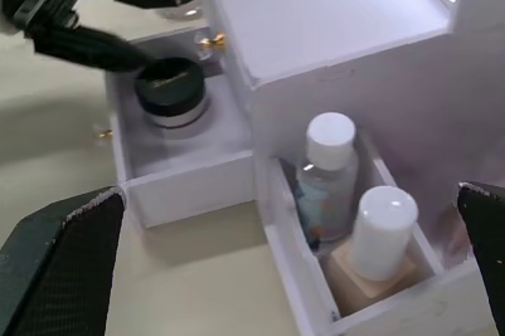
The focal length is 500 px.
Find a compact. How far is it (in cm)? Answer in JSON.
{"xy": [169, 87], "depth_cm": 38.6}
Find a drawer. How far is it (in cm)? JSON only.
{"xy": [192, 171], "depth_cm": 32.5}
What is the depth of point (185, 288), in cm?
32.6
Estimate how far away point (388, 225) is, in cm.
22.1
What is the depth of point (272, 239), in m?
0.334
